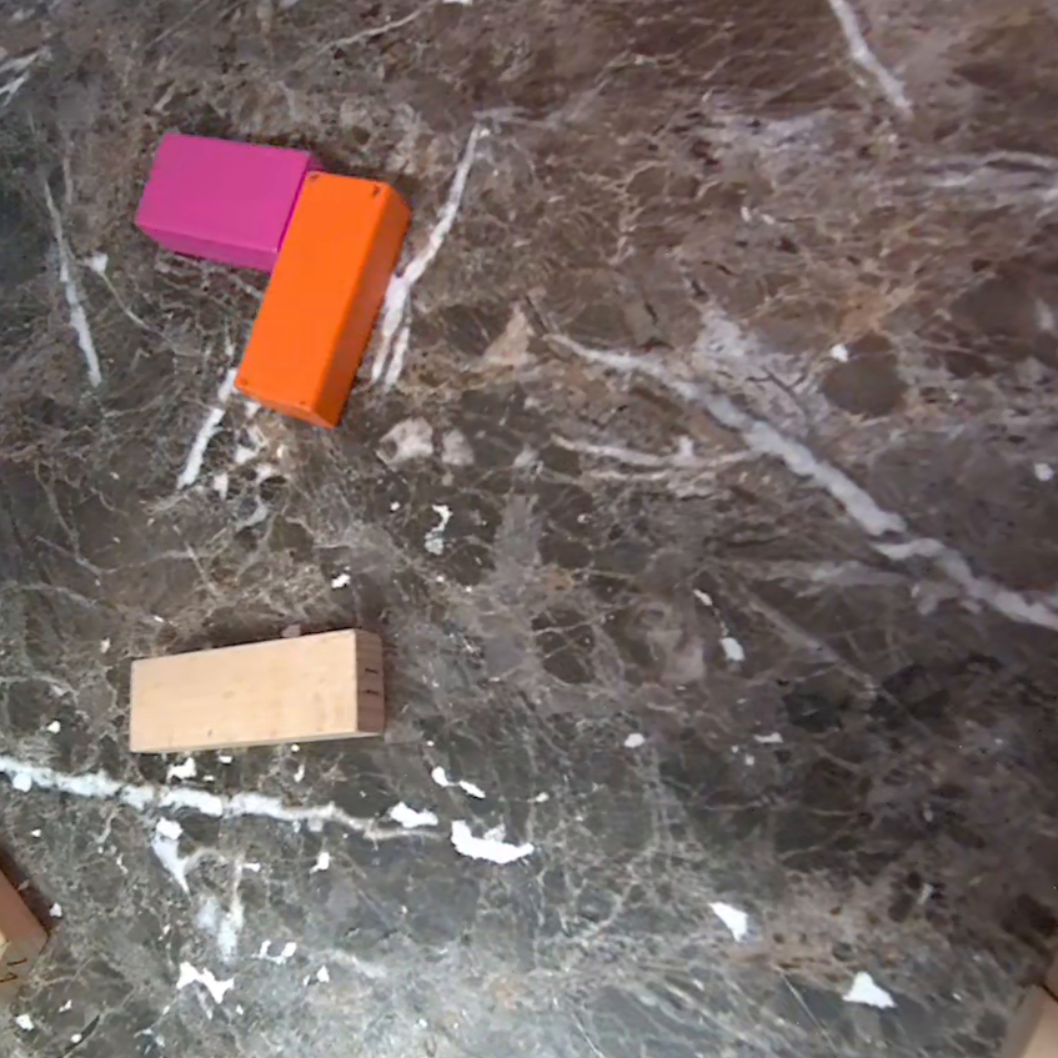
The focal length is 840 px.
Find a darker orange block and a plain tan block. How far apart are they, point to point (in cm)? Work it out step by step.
Darker orange block: pixel (349, 220), depth: about 22.8 cm
Plain tan block: pixel (299, 688), depth: about 21.8 cm
Offset in the image plane: about 11.9 cm
Depth offset = 22.8 - 21.8 = 1.0 cm
Total distance = sqrt(offset in the image plane^2 + depth offset^2) = sqrt(11.9^2 + 1.0^2) = 11.9 cm
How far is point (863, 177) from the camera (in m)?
0.188
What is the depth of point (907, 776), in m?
0.171
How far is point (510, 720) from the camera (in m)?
0.208
